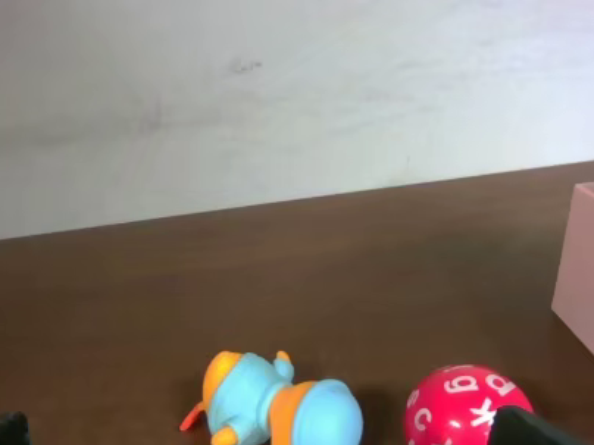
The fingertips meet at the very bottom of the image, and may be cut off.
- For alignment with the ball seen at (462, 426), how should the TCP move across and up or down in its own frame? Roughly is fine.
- Right: 9 centimeters, down: 10 centimeters.
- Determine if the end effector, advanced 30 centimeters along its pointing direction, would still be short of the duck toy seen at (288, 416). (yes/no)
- No.
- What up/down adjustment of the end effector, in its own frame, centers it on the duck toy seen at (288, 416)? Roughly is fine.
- Down: 12 centimeters.
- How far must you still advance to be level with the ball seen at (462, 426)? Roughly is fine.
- About 10 centimeters.
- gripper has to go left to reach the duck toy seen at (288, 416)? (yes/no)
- No.
